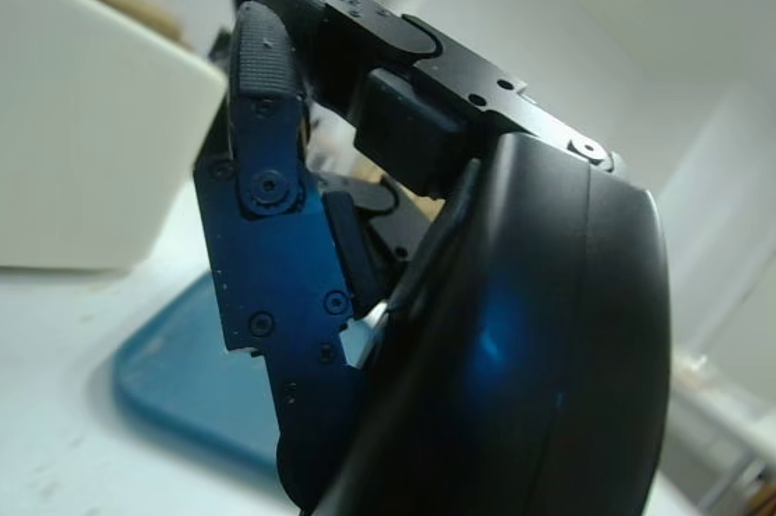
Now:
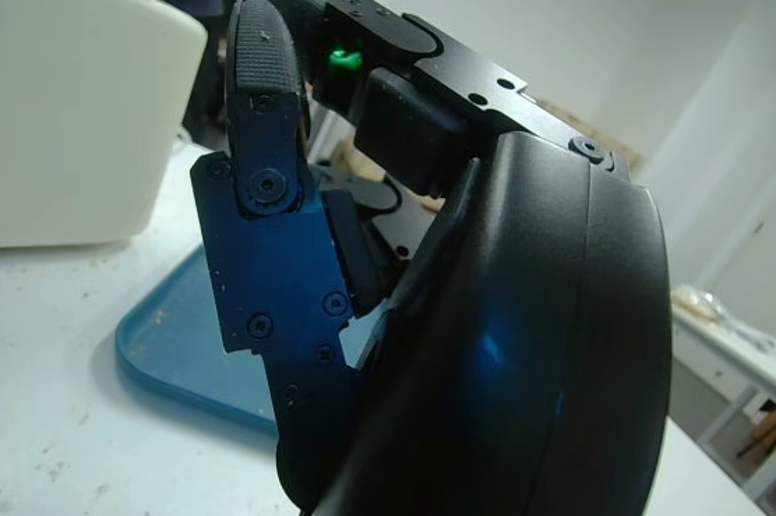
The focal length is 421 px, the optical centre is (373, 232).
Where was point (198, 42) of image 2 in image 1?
[216, 90]
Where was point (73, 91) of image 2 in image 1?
[100, 122]
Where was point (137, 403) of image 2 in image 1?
[132, 429]
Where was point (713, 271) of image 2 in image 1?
[706, 333]
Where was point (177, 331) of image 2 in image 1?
[175, 360]
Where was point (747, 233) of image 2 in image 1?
[734, 298]
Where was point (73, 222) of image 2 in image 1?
[81, 247]
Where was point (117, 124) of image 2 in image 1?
[136, 156]
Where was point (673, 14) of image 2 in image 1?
[654, 87]
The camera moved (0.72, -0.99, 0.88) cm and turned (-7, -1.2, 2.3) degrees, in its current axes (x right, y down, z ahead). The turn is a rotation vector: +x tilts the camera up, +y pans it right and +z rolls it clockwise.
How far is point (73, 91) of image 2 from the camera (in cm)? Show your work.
Same point in image 1: (100, 122)
Lens distortion: small
Corrected for the turn = (100, 122) rotated by (7, 1.2, -2.3) degrees = (97, 78)
Shift in x = 97 - 73 = 24 px
Pixels from centre = 97 - 373 = -276 px
Depth = (focal length × move right - pixels from centre × move ahead) / shift = (421 × 0.72 - (-276) × 0.88) / 24 = (303.12 - (-242.88)) / 24 = 546 / 24 = 22.8 cm
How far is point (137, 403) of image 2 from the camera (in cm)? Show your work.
Same point in image 1: (132, 429)
Lens distortion: small
Corrected for the turn = (132, 429) rotated by (7, 1.2, -2.3) degrees = (161, 376)
Shift in y = 376 - 403 = -27 px
Pixels from centre = 376 - 232 = 144 px
Depth = (focal length × move down - pixels from centre × move ahead) / shift = (421 × (-0.99) - 144 × 0.88) / (-27) = (-416.79 - 126.72) / (-27) = -543.51 / (-27) = 20.1 cm
